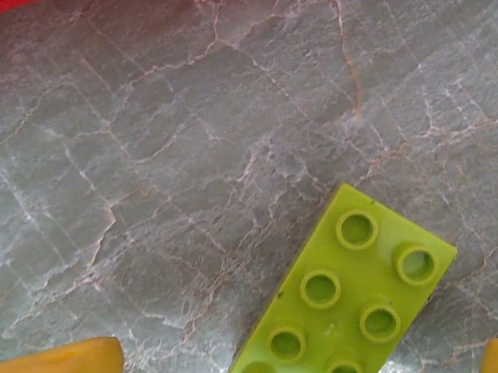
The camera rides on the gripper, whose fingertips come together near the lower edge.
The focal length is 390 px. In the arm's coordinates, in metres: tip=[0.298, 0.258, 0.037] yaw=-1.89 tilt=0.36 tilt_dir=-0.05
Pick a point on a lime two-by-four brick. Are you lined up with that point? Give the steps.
Lime two-by-four brick: at (338, 324)
Where the gripper would land: (304, 350)
Gap right in the image ≈ 0.008 m
Gap up in the image ≈ 0.007 m
Image right, in the arm's axes = (cos(yaw), sin(yaw)) = (cos(-1.89), sin(-1.89)) = (-0.314, -0.949)
Image up, in the arm's axes = (-sin(yaw), cos(yaw)) = (0.949, -0.314)
Move = gap right × image right + gap up × image up = 0.008 × (-0.314, -0.949) + 0.007 × (0.949, -0.314) = (0.004, -0.010) m
New position = tip + move = (0.298, 0.258) + (0.004, -0.010) = (0.302, 0.248) m
Distance to move = √(0.004² + (-0.010)²) = 0.011 m
Lined up (within 0.02 m)? 0.011 < 0.02, so yes
